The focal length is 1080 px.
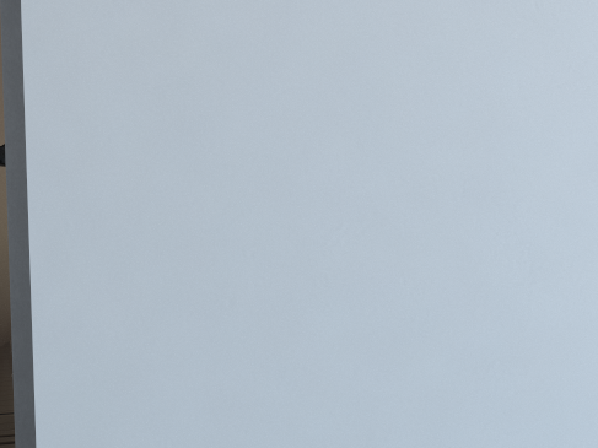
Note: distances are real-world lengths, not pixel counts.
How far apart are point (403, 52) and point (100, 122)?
29 centimetres

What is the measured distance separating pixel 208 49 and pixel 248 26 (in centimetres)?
4

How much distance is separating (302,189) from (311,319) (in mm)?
121

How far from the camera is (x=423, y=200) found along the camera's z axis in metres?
1.01

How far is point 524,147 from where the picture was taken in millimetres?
1006

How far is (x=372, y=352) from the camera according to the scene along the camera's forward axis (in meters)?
1.01

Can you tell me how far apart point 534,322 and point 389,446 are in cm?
18

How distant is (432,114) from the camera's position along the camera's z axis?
1.00 meters

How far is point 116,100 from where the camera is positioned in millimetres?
998

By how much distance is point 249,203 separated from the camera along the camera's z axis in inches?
39.5

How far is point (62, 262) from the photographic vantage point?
999mm

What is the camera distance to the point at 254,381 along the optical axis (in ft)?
3.31

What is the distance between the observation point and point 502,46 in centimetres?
100

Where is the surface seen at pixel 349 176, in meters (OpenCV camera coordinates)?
(0.05, -0.04, 1.00)

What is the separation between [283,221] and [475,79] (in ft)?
0.74

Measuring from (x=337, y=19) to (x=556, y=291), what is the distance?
328 millimetres

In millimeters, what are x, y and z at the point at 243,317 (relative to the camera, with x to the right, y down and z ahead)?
(-51, 86, 1006)

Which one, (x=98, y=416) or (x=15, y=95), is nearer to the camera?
(x=98, y=416)

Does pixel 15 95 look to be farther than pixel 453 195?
Yes

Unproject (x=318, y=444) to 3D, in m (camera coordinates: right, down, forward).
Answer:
(0.02, 0.21, 1.01)

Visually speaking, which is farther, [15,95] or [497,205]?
[15,95]
